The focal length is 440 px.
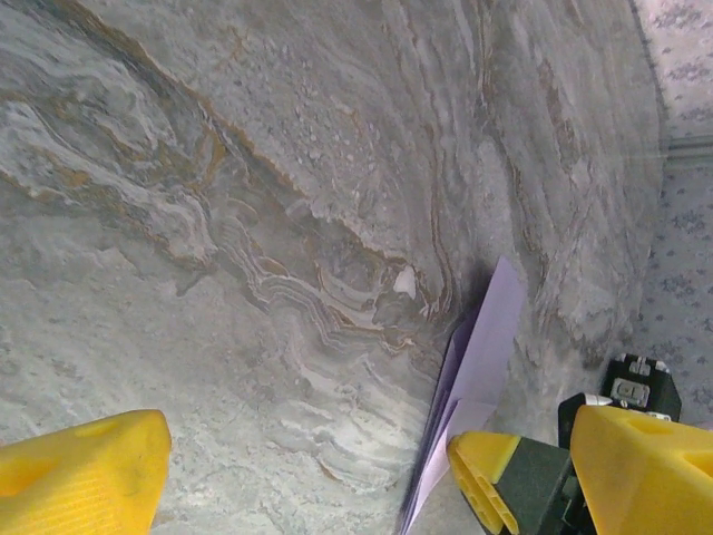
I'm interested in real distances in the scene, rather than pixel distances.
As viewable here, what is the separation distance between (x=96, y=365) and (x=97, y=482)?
8.9 centimetres

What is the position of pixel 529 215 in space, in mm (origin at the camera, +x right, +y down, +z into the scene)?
(142, -45, 370)

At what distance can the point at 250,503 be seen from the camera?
7.74 inches

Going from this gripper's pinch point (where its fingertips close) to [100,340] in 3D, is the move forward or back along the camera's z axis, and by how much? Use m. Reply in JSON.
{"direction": "forward", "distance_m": 0.054}

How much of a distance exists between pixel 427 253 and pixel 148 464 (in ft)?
0.687

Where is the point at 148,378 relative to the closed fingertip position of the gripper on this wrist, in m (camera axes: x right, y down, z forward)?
(-0.080, 0.005, 0.067)

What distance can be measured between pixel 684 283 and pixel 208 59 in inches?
31.98

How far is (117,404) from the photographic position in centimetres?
15.3

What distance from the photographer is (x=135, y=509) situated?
0.082m

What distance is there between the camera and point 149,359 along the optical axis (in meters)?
0.159

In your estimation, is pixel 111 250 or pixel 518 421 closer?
pixel 111 250

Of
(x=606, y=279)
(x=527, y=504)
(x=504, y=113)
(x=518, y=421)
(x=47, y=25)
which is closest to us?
(x=47, y=25)

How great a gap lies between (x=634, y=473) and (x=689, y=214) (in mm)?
851

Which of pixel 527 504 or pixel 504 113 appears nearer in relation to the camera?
pixel 527 504

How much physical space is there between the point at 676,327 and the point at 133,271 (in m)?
0.812

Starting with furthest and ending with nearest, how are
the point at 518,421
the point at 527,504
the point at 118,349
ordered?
the point at 518,421, the point at 527,504, the point at 118,349

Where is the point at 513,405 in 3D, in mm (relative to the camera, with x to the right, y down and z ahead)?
(134, 121, 385)

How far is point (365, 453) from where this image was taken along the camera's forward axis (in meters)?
0.251

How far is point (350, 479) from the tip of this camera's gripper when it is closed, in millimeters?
172

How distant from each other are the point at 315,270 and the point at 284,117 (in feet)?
0.232

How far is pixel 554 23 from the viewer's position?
0.369 metres

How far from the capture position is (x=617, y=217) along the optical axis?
55.3 centimetres

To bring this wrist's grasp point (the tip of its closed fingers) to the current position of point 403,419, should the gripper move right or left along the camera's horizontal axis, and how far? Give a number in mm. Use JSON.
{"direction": "right", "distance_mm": 25}

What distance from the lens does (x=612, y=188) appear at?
526 mm

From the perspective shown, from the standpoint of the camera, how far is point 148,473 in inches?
3.40

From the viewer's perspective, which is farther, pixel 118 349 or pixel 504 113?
pixel 504 113

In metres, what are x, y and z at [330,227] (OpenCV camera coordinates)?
(-0.015, -0.020, 0.214)
